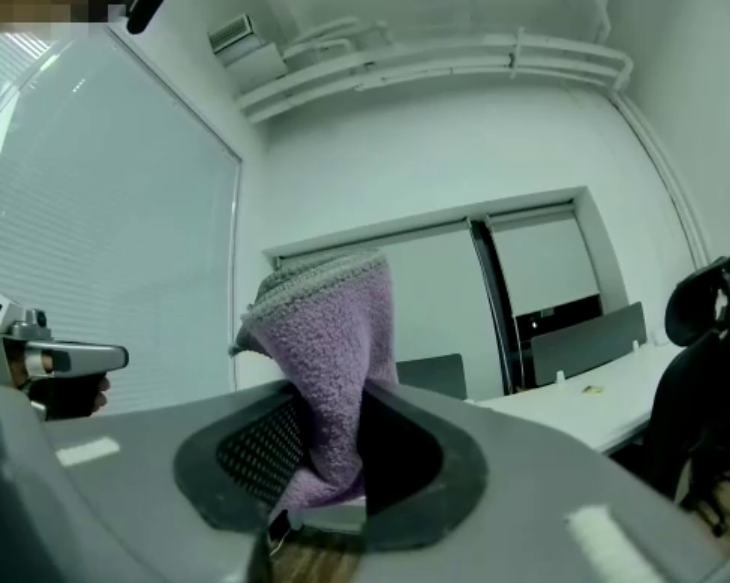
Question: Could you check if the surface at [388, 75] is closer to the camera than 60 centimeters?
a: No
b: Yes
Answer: a: No

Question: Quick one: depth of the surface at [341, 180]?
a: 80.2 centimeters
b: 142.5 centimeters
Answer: b: 142.5 centimeters

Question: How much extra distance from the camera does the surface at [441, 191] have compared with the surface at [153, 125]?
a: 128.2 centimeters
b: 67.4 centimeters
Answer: b: 67.4 centimeters

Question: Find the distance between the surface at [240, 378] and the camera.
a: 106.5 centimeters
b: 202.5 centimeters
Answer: a: 106.5 centimeters

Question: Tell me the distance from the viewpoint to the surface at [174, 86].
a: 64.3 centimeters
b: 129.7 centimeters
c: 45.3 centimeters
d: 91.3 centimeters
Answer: a: 64.3 centimeters

